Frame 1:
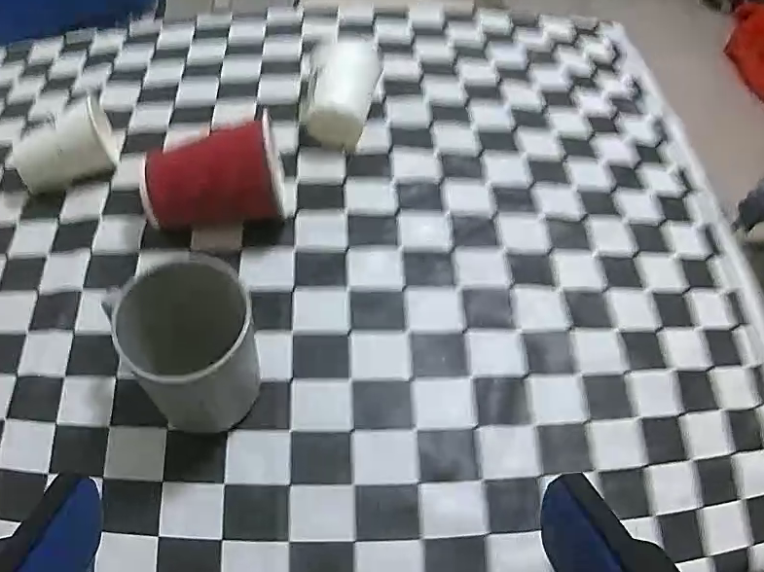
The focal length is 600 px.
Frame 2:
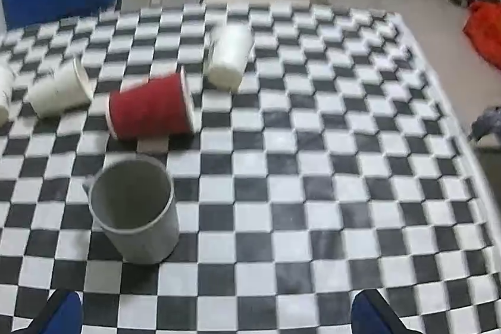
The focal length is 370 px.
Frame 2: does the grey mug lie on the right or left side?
Left
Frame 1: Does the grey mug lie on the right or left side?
Left
